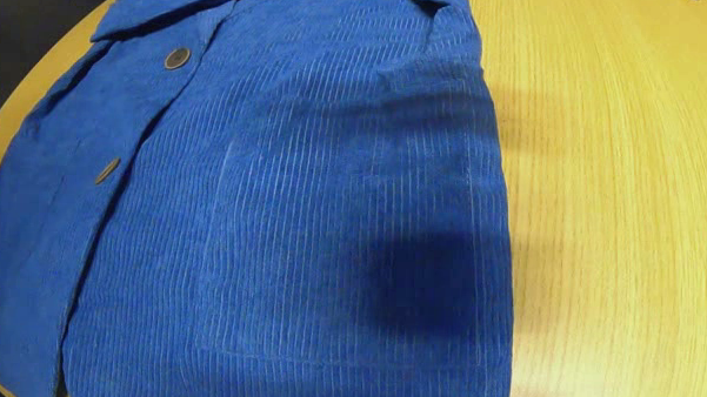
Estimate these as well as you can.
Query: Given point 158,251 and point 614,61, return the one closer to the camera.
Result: Point 158,251
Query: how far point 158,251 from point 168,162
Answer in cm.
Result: 5.6 cm
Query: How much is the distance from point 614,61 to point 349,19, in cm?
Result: 18.2 cm
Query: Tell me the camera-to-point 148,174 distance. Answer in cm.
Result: 18.5 cm
